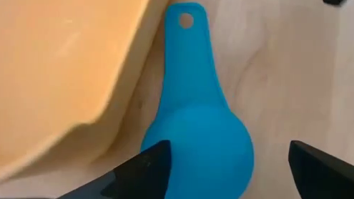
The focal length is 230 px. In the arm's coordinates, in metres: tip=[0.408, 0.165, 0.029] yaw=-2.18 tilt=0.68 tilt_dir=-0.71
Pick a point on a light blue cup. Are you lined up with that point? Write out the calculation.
Light blue cup: at (199, 151)
Spot straight below the gripper: (230, 156)
Gap right in the image ≈ -0.016 m
Gap up in the image ≈ 0.002 m
Image right, in the arm's axes = (cos(yaw), sin(yaw)) = (cos(-2.18), sin(-2.18)) = (-0.572, -0.820)
Image up, in the arm's axes = (-sin(yaw), cos(yaw)) = (0.820, -0.572)
Move = gap right * image right + gap up * image up = -0.016 * (-0.572, -0.820) + 0.002 * (0.820, -0.572) = (0.011, 0.012) m
Target = tip + move = (0.408, 0.165) + (0.011, 0.012) = (0.419, 0.177) m
Distance to move = sqrt(0.011^2 + 0.012^2) = 0.016 m
Lined up (within 0.02 m)? 0.016 < 0.02, so yes
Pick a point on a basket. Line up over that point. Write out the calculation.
Basket: at (53, 69)
Spot straight below the gripper: (230, 156)
Gap right in the image ≈ -0.109 m
Gap up in the image ≈ 0.056 m
Image right, in the arm's axes = (cos(yaw), sin(yaw)) = (cos(-2.18), sin(-2.18)) = (-0.572, -0.820)
Image up, in the arm's axes = (-sin(yaw), cos(yaw)) = (0.820, -0.572)
Move = gap right * image right + gap up * image up = -0.109 * (-0.572, -0.820) + 0.056 * (0.820, -0.572) = (0.108, 0.057) m
Target = tip + move = (0.408, 0.165) + (0.108, 0.057) = (0.516, 0.222) m
Distance to move = sqrt(0.108^2 + 0.057^2) = 0.122 m
Lined up before the move (within 0.02 m)? 0.122 >= 0.02, so no
